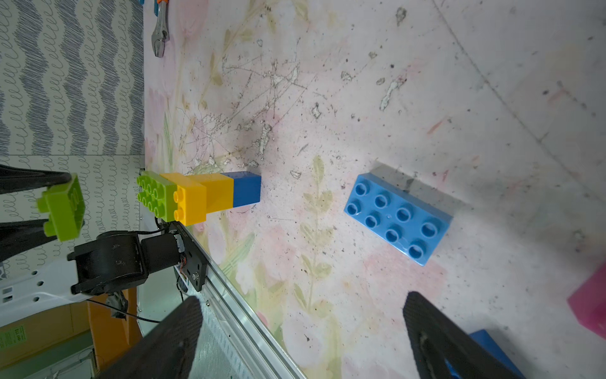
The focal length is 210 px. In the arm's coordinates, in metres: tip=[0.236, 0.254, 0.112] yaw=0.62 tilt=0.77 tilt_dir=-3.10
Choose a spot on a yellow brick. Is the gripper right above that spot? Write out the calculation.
Yellow brick: pixel (190, 194)
Where the gripper would land: (380, 245)
Offset right in the picture ≈ -0.135 m
Offset up in the picture ≈ 0.036 m
Picture right, in the arm's axes = (cos(yaw), sin(yaw)) = (cos(0.62), sin(0.62)) = (0.814, 0.581)
Picture up, in the arm's axes = (-sin(yaw), cos(yaw)) = (-0.581, 0.814)
Move = offset right * picture right + offset up * picture up = -0.135 * (0.814, 0.581) + 0.036 * (-0.581, 0.814) = (-0.131, -0.049) m
Target = tip + move = (0.236, 0.254) + (-0.131, -0.049) = (0.105, 0.205) m
Length of the move = sqrt((-0.131)^2 + (-0.049)^2) = 0.140 m
Lined up (within 0.02 m)? 0.140 >= 0.02, so no
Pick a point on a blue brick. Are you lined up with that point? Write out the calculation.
Blue brick: pixel (413, 225)
Where the gripper would land: (380, 245)
Offset right in the picture ≈ 0.028 m
Offset up in the picture ≈ 0.023 m
Picture right, in the arm's axes = (cos(yaw), sin(yaw)) = (cos(0.62), sin(0.62)) = (0.814, 0.581)
Picture up, in the arm's axes = (-sin(yaw), cos(yaw)) = (-0.581, 0.814)
Move = offset right * picture right + offset up * picture up = 0.028 * (0.814, 0.581) + 0.023 * (-0.581, 0.814) = (0.009, 0.035) m
Target = tip + move = (0.236, 0.254) + (0.009, 0.035) = (0.245, 0.289) m
Length of the move = sqrt(0.009^2 + 0.035^2) = 0.036 m
Lined up (within 0.02 m)? 0.036 >= 0.02, so no
